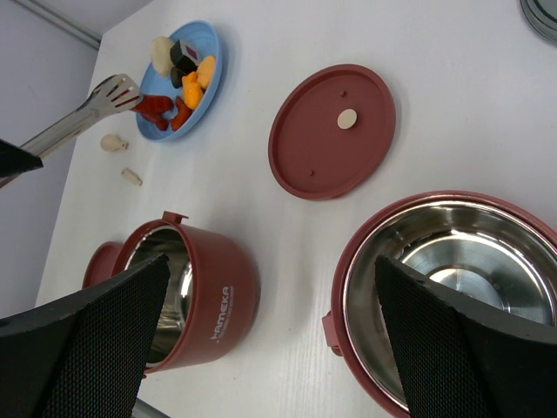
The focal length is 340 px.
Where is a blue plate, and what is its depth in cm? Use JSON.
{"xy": [197, 32], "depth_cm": 53.5}
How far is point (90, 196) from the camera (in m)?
0.66
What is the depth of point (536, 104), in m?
0.25
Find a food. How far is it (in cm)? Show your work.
Position in the image: (161, 45)
Opposite edges: (161, 37), (161, 75)
Apparent size = 75 - 37 = 38 px
Real size: about 5.8 cm
Distance from the camera = focal length * real size / apparent size = 340 * 5.8 / 38 = 51.9 cm
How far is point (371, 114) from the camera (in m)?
0.33
